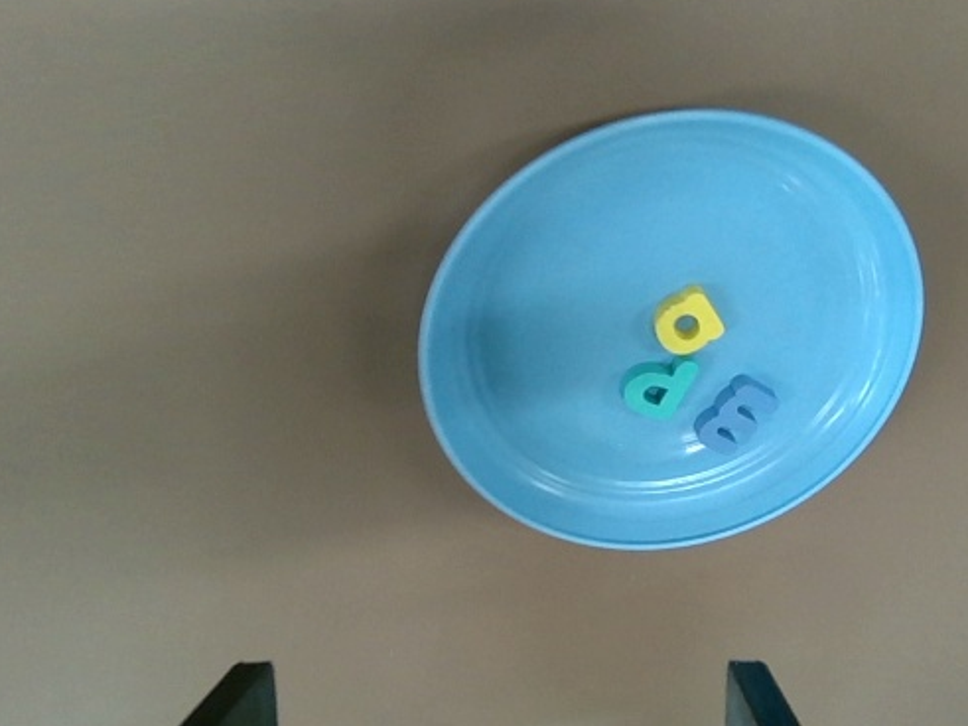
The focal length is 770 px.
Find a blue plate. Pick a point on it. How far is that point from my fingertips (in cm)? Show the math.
Where the fingertips would meet: pixel (504, 678), depth ≈ 16.4 cm
Blue plate: pixel (736, 204), depth ≈ 28.2 cm
Ahead = object depth - fingertip depth = 28.2 - 16.4 = 11.8 cm
Right of the fingertips ≈ 7.8 cm
Down from the fingertips ≈ -13.1 cm
Distance = sqrt(ahead^2 + right^2 + down^2) = sqrt(11.8^2 + 7.8^2 + (-13.1)^2) = 19.3 cm
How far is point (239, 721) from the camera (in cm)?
13.2
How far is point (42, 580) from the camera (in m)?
0.363
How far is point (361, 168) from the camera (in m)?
0.271
